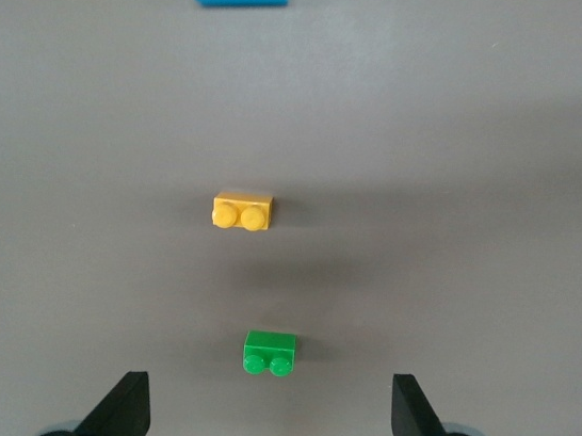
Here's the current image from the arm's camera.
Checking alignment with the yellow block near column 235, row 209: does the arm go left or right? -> Left
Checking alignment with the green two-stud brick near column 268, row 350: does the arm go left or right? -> Left
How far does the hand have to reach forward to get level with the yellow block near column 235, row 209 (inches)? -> 12in
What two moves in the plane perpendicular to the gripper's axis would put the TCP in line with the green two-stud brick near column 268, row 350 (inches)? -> Left by 1in, down by 5in
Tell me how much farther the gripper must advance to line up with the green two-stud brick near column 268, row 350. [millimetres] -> 336mm
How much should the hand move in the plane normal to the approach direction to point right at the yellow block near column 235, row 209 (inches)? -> Left by 2in, up by 2in
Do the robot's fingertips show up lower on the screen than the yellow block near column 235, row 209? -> Yes
